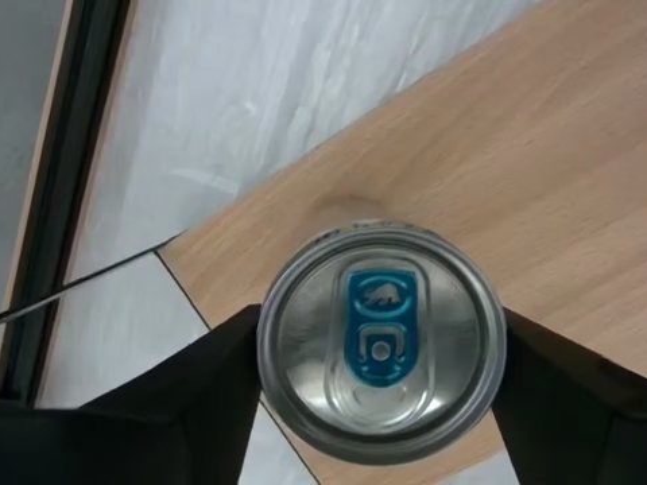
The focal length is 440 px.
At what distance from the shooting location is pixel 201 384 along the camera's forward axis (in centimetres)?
6.5

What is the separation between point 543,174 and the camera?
0.654 feet

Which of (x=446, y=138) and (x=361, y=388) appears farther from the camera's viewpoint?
(x=446, y=138)

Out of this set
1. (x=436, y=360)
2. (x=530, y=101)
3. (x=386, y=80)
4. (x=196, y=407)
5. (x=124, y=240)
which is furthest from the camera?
(x=124, y=240)

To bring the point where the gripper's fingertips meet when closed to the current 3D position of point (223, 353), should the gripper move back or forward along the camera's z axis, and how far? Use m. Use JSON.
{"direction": "back", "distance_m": 0.034}

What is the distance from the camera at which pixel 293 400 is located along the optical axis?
0.094m

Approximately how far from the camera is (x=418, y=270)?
96 mm

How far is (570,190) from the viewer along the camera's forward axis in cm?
20.0

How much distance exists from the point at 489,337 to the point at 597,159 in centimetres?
15.0

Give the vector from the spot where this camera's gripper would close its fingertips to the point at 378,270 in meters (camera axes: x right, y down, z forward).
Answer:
(0.002, -0.014, -0.013)

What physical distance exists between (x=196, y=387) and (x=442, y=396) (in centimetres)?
5.4

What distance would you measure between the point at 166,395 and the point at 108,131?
0.791ft

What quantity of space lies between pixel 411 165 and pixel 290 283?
0.411ft

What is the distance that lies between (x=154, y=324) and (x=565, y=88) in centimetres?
26.4

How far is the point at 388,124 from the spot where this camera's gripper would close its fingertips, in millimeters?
119

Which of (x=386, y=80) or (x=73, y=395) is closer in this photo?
(x=386, y=80)

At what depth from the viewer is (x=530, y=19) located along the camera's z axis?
187 millimetres

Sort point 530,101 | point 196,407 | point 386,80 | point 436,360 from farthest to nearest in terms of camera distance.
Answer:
1. point 386,80
2. point 530,101
3. point 436,360
4. point 196,407

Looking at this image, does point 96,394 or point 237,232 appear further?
point 96,394

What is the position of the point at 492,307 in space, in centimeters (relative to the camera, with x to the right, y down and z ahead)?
(3.6, 1.4, 9.2)

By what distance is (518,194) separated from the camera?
20.2cm

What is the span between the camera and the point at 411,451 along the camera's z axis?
0.298ft

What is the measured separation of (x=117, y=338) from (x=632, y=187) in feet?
0.999

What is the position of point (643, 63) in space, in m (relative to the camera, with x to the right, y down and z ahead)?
(0.138, -0.077, 0.187)

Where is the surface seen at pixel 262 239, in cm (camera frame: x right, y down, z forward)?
(-3.0, -0.2, 21.4)

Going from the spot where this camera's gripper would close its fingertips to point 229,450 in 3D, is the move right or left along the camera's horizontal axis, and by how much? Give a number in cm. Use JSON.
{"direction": "left", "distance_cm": 2.7}

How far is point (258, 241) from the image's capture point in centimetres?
21.4
